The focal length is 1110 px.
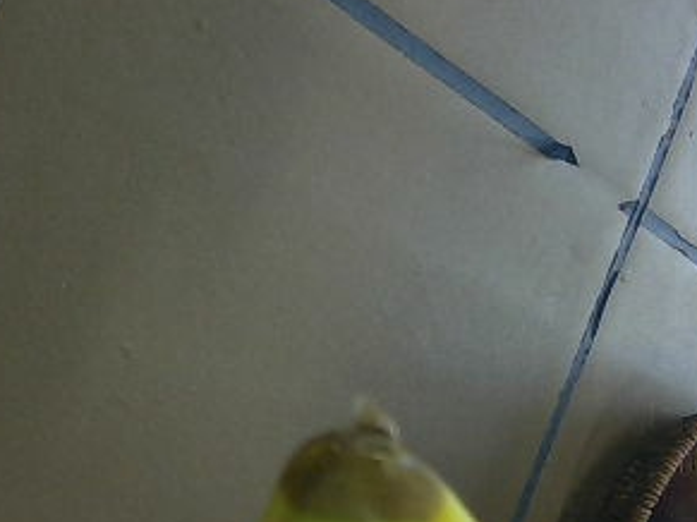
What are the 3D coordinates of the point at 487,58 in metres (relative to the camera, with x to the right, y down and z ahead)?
(0.064, -0.094, 0.517)

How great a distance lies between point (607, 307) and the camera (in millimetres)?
630

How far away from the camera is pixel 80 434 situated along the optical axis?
1.350ft

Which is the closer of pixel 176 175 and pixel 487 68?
pixel 176 175

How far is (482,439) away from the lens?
1.897 feet

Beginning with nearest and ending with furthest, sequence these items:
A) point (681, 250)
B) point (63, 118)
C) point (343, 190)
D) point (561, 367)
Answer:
point (63, 118), point (343, 190), point (561, 367), point (681, 250)

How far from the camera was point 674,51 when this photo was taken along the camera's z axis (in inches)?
24.35

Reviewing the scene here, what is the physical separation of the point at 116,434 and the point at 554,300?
10.49 inches

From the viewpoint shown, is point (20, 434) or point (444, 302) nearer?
point (20, 434)

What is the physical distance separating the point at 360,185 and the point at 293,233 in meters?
0.040

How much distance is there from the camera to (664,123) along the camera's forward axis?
2.062 ft

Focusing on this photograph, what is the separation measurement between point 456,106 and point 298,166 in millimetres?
95

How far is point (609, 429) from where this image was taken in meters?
0.660

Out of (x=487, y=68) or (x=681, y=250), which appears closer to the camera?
(x=487, y=68)

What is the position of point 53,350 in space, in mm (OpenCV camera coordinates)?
(-105, 32, 395)

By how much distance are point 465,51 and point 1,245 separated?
0.234 m

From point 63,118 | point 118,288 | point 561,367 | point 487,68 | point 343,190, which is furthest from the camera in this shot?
point 561,367

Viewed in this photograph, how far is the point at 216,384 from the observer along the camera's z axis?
1.479 feet

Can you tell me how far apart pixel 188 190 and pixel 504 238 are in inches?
7.59

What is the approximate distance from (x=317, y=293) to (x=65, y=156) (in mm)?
136

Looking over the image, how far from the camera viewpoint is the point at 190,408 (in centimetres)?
44.4

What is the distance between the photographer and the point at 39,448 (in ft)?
1.314

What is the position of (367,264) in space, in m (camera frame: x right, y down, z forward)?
(0.008, 0.002, 0.494)
